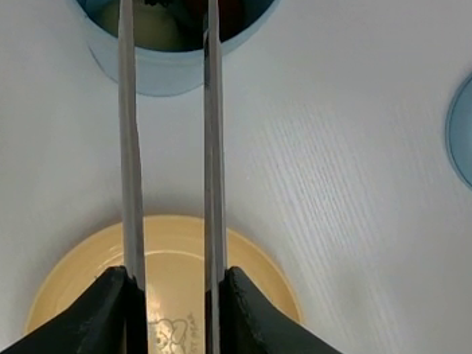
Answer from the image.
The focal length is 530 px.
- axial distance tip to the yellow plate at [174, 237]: 14 cm
